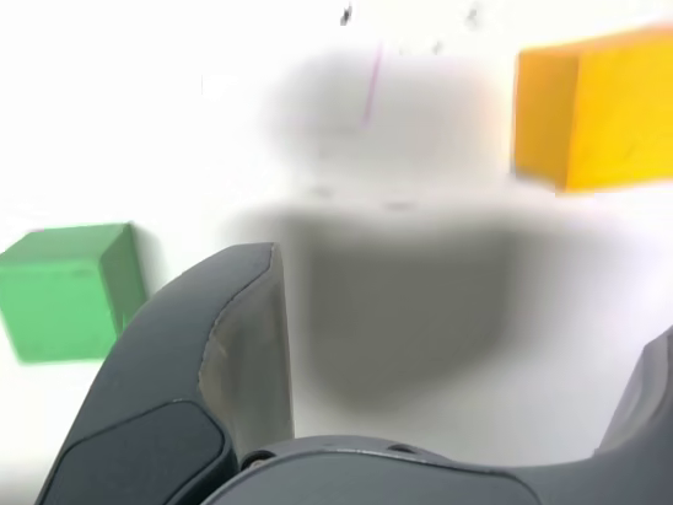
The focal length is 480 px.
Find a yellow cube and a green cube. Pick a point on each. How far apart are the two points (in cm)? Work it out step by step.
Yellow cube: pixel (598, 109), depth ≈ 13.7 cm
Green cube: pixel (66, 293), depth ≈ 16.1 cm
Gap across the image ≈ 17.2 cm
Depth gap = 16.1 − 13.7 = 2.4 cm
Total distance = √(gap across the image² + depth gap²) = √(17.2² + 2.4²) = 17.4 cm
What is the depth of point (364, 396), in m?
0.23
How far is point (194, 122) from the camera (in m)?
0.17
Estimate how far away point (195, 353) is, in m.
0.08
